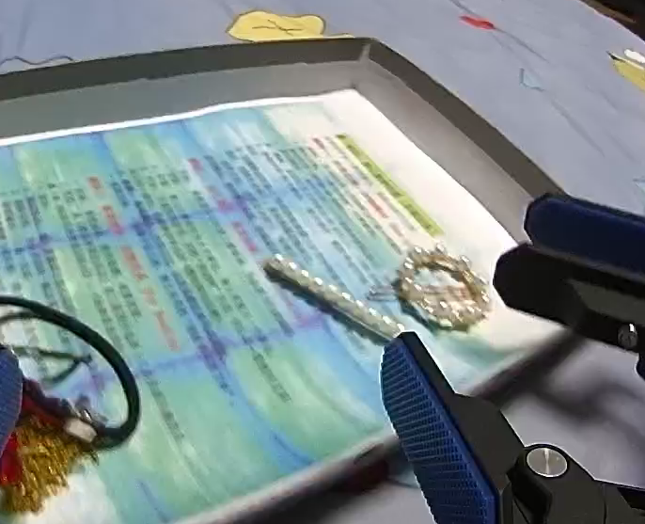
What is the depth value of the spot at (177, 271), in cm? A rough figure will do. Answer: about 20 cm
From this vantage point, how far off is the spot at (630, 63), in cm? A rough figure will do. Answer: about 59 cm
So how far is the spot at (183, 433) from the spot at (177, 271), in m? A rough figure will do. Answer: about 0.06 m
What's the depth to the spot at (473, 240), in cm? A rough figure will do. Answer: about 26 cm
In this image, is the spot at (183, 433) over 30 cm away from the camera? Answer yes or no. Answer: no
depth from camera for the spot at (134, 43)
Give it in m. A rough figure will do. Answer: about 0.31 m
